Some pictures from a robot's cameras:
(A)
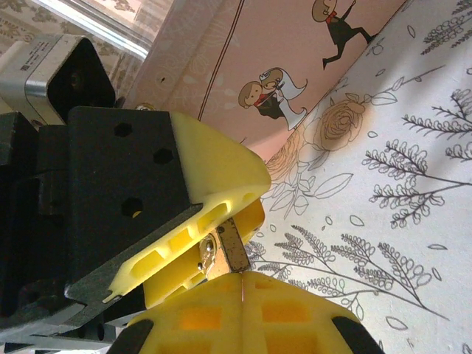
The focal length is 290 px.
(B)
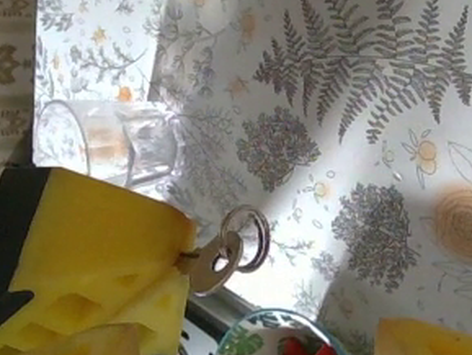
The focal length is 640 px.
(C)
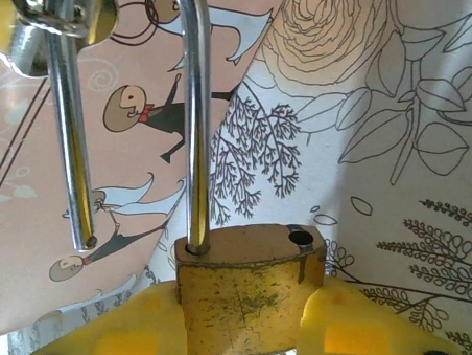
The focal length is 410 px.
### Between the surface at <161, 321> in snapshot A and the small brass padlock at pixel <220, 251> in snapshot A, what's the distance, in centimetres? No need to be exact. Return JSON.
{"value_cm": 4}

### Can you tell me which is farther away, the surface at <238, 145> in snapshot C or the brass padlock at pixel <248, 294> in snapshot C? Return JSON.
{"value": "surface at <238, 145> in snapshot C"}

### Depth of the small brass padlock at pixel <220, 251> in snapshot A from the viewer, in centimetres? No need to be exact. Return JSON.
{"value_cm": 10}

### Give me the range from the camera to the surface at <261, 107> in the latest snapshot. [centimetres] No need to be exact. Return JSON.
{"value_cm": 11}

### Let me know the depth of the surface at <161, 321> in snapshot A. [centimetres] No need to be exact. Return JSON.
{"value_cm": 6}

